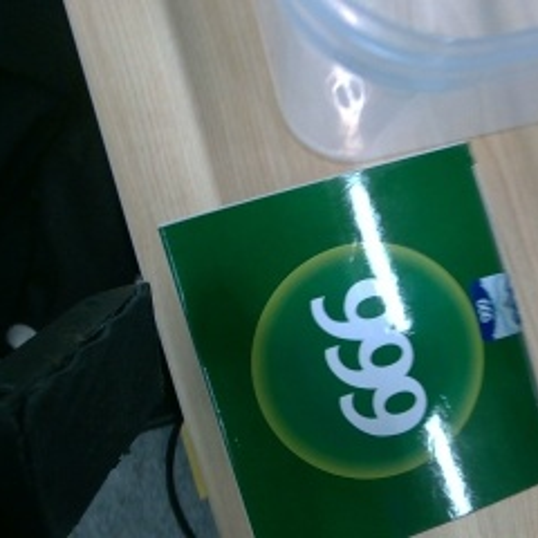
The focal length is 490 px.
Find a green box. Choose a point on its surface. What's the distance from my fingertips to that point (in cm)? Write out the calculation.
Where the fingertips would meet: at (383, 297), depth ≈ 11.2 cm
Green box: at (344, 283), depth ≈ 11.4 cm
Ahead = object depth - fingertip depth = 11.4 - 11.2 = 0.2 cm
Right of the fingertips ≈ -0.9 cm
Down from the fingertips ≈ -0.3 cm
Distance = sqrt(ahead^2 + right^2 + down^2) = sqrt(0.2^2 + (-0.9)^2 + (-0.3)^2) = 1.0 cm
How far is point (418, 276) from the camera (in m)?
0.116
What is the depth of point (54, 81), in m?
0.224
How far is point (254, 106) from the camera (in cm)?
18.8
